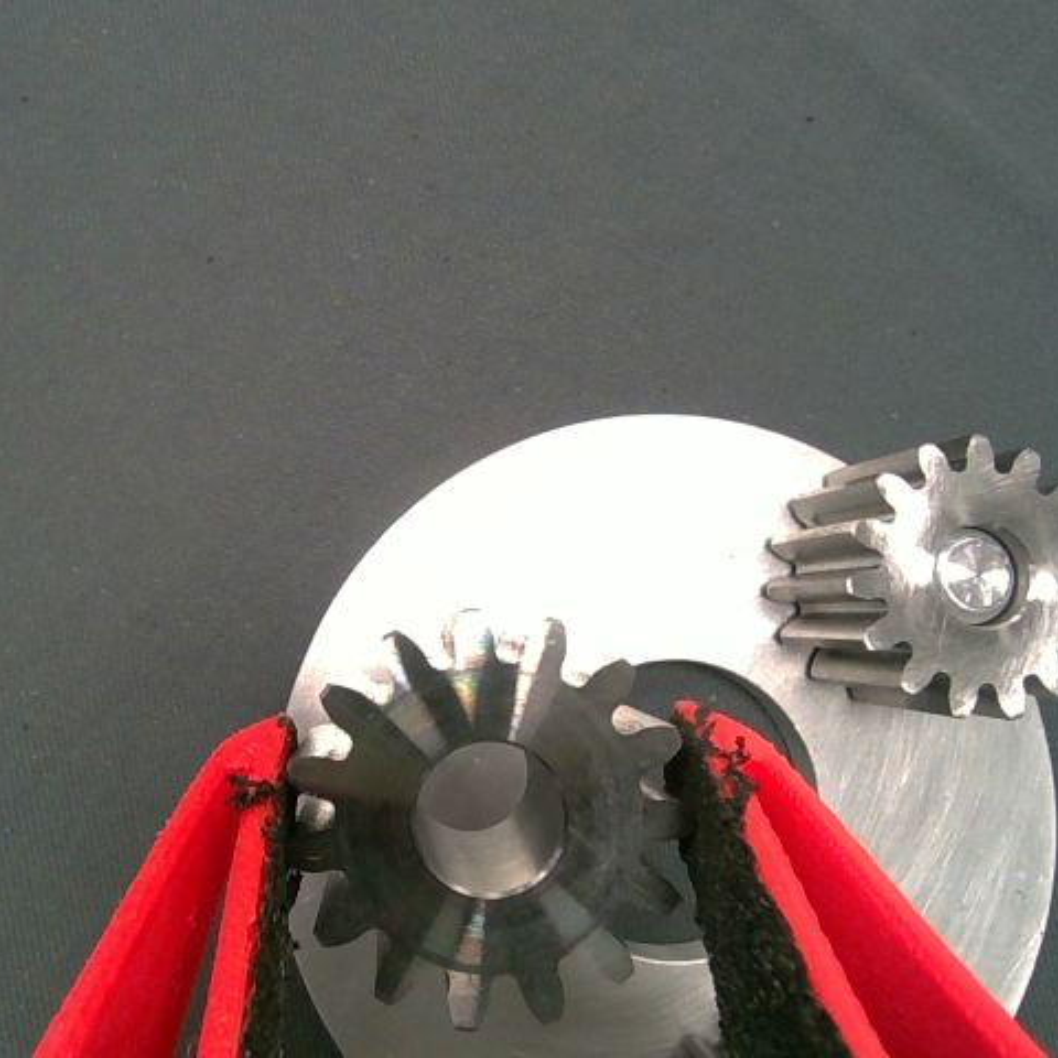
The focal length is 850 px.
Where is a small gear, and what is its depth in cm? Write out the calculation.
Location: (937, 563)
Edge pixels: (935, 446), (935, 677)
Size in pixels = 677 − 446 = 231 px
Real size ≈ 3.6 cm
Depth = focal length × real size ÷ size in pixels = 850 × 3.6 ÷ 231 = 13.2 cm
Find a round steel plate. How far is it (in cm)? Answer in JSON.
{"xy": [618, 527], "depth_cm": 15.4}
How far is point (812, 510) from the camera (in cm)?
15.0
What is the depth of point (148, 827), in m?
0.152
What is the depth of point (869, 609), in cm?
13.2
